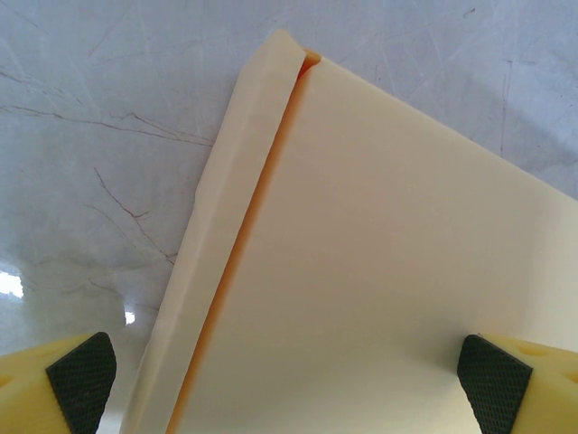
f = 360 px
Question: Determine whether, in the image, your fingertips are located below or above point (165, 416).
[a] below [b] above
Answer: [b] above

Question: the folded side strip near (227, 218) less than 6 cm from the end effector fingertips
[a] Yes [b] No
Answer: [a] Yes

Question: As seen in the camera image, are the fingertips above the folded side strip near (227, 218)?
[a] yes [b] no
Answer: [b] no

